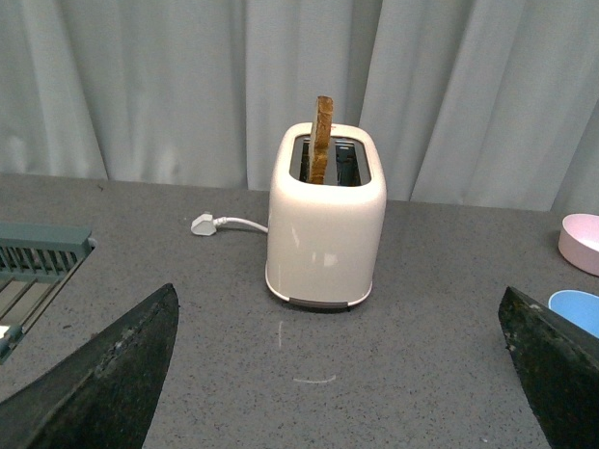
Comparing how far the surface at (x=316, y=353) and the surface at (x=239, y=88) are from the camera, the nearer is the surface at (x=316, y=353).
The surface at (x=303, y=330) lies at a distance from the surface at (x=316, y=353) of about 3.4 cm.
The Euclidean distance from the surface at (x=213, y=399) to the surface at (x=377, y=274) measures 27.7 cm.
The camera's distance to the surface at (x=377, y=274) comes out to 54.3 cm.
Looking at the surface at (x=337, y=103) and the surface at (x=303, y=330), the camera sits closer to the surface at (x=303, y=330).
In camera coordinates, the surface at (x=213, y=399) has a depth of 37.2 cm.
The image puts the surface at (x=440, y=393) at a depth of 38.9 cm.
